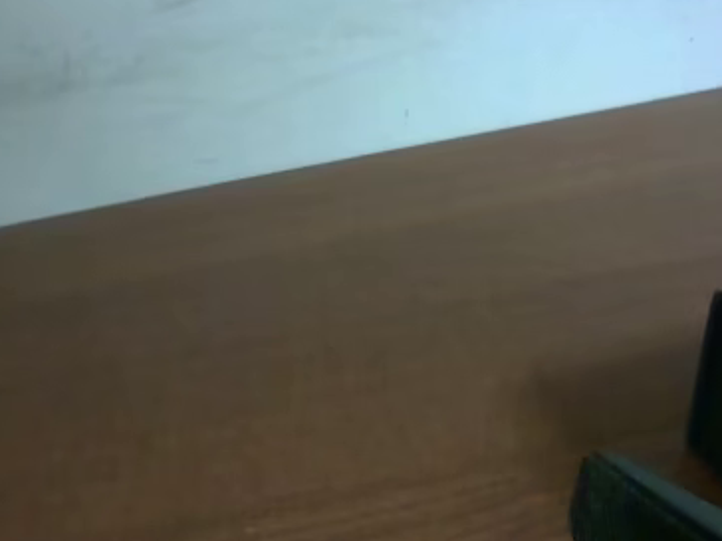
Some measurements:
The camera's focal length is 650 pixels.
Question: How far is the point at <437, 113> from me, looking through this camera?
Options: 61.5 centimeters | 30.2 centimeters
Answer: 61.5 centimeters

Question: farther from camera: the point at <60, 199> than the point at <603, 290>?
Options: No | Yes
Answer: Yes

Question: Pick the farther one: the point at <60, 353> or the point at <677, 20>.
Options: the point at <677, 20> | the point at <60, 353>
Answer: the point at <677, 20>

Question: Can you tell how far the point at <550, 371> is from the camera?
Options: 35.1 centimeters | 79.5 centimeters | 119.6 centimeters | 52.8 centimeters
Answer: 35.1 centimeters

